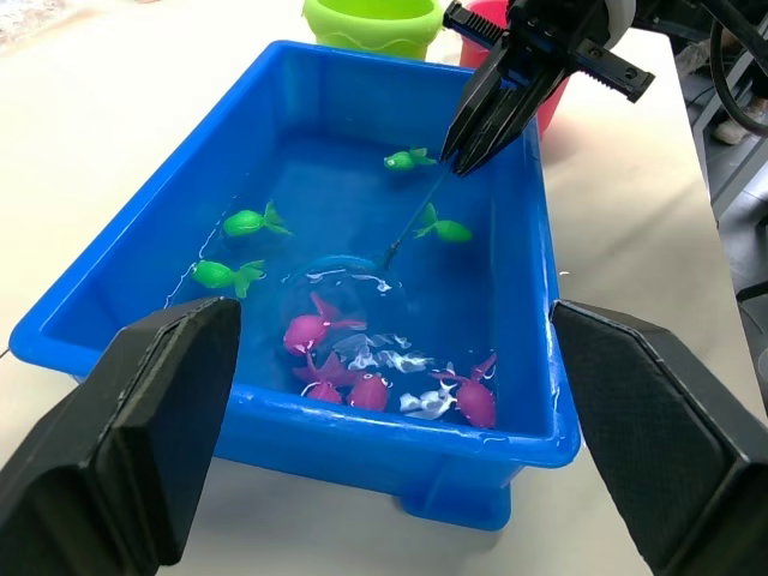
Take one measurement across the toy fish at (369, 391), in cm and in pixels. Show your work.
True size ≈ 1.6 cm
Edge pixels: (352, 389), (386, 394)
Apparent size = sqrt((386 - 352)^2 + (394 - 389)^2) = 34 px
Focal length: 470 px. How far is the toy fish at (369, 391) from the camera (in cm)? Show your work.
Distance from the camera = focal length * true size / apparent size = 470 * 1.6 / 34 = 22.1 cm
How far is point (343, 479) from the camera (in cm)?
20.3
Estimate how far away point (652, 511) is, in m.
0.068
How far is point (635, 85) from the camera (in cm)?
22.6
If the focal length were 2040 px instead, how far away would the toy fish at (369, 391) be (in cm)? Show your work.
Distance from the camera = focal length * true size / apparent size = 2040 * 1.6 / 34 = 96.0 cm
